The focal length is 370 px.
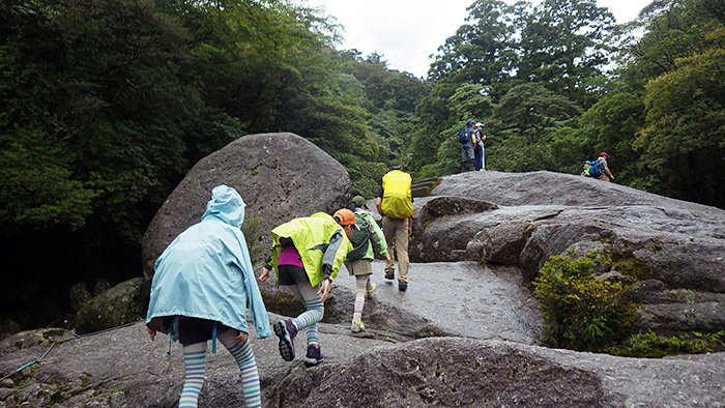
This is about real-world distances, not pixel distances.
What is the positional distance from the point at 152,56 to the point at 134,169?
3.07 m

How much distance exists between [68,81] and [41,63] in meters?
0.59

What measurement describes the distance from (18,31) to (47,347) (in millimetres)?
7091

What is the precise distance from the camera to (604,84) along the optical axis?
23781 mm

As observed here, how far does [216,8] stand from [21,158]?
7788 millimetres

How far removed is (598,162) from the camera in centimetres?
1340

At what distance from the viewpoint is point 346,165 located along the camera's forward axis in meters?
17.4

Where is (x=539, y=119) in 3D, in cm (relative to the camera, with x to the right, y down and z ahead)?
(1141, -545, 2420)

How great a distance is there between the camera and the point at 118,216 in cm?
1009

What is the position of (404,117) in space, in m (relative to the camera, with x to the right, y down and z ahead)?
(4.47, -9.21, 39.91)

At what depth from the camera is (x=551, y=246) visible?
612cm

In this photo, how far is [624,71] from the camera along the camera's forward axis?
16844mm

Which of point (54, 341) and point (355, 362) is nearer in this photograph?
point (355, 362)

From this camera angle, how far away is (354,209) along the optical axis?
17.1 ft

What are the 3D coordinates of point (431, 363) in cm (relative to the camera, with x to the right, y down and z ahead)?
(52, 121, 284)

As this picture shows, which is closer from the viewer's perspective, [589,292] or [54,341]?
[589,292]

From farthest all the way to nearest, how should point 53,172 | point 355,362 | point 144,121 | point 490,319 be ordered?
point 144,121 → point 53,172 → point 490,319 → point 355,362

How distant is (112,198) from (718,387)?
1140 cm

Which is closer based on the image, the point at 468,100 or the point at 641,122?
the point at 641,122

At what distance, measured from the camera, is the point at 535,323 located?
17.7 feet

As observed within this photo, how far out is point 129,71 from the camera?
32.3 ft

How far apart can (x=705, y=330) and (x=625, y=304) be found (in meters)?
0.68

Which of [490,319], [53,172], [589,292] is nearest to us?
[589,292]
